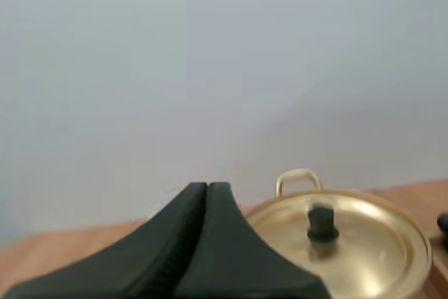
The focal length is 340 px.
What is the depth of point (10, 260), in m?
0.45
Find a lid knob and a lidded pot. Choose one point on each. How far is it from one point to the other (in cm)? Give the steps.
Lid knob: at (321, 222), depth ≈ 28.5 cm
Lidded pot: at (372, 260), depth ≈ 26.5 cm
Gap in the image plane ≈ 4.3 cm
Depth gap = 28.5 − 26.5 = 2.0 cm
Straight-line distance = √(gap in the image plane² + depth gap²) = √(4.3² + 2.0²) = 4.7 cm
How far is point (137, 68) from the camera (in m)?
0.45
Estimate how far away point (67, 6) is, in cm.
41.8
